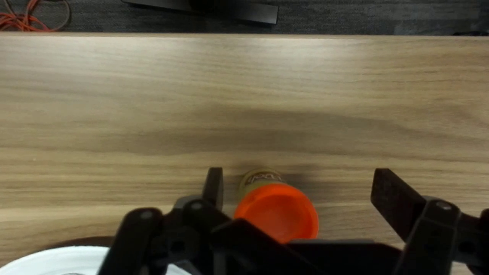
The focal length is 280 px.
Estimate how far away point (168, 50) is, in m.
0.19
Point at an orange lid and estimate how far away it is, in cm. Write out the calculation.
Location: (276, 206)
Opposite edges: (248, 194), (318, 231)
Size in the image = √((318 − 248)² + (231 − 194)²) = 79 px
Physical size ≈ 4.8 cm
Depth = focal length × physical size ÷ size in the image = 280 × 4.8 ÷ 79 = 17.0 cm
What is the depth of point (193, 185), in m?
0.21
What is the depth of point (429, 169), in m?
0.23
